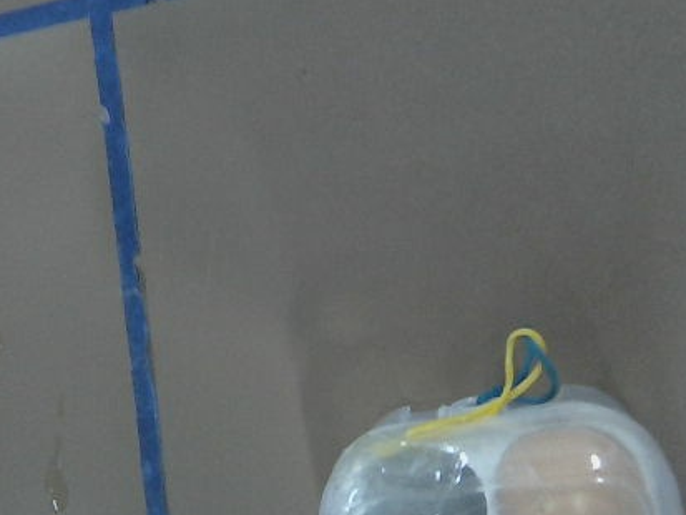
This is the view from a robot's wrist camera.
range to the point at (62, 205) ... 31.1 cm
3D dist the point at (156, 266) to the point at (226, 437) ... 7.2 cm
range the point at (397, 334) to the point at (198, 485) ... 10.2 cm
